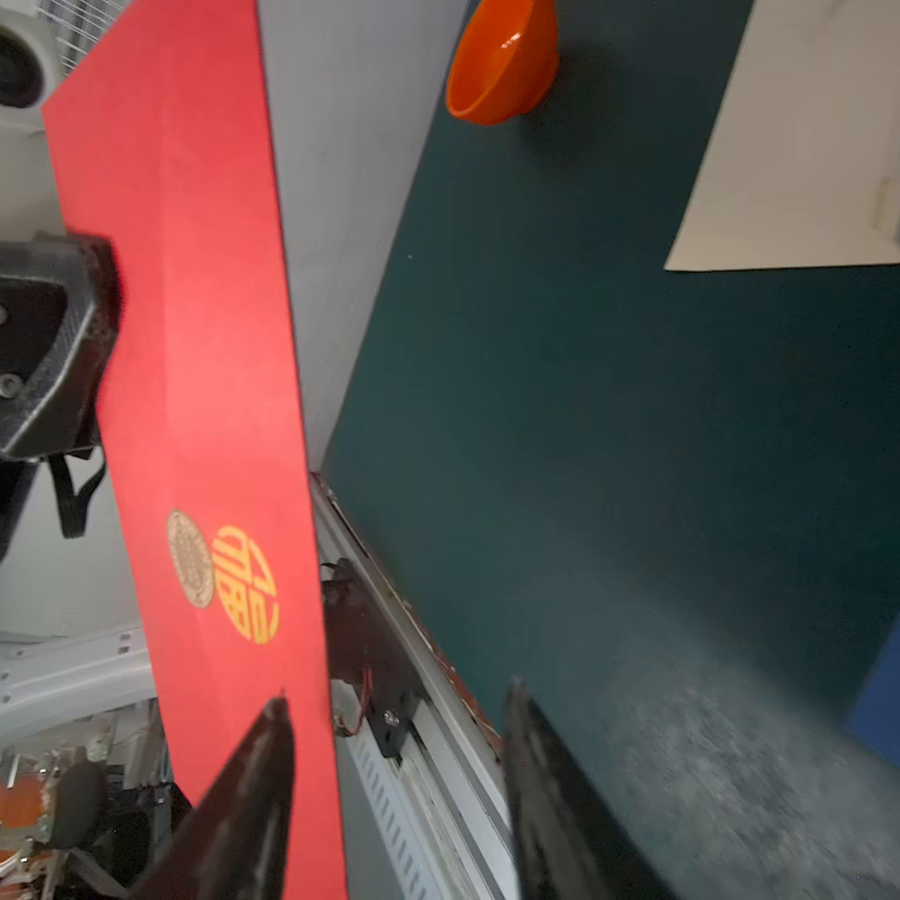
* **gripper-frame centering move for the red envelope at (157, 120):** Left 4.8 centimeters, up 9.7 centimeters.
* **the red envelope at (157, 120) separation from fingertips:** 12.1 centimeters.
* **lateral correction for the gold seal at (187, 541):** Left.
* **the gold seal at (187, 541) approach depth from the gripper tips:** 4.6 centimeters.
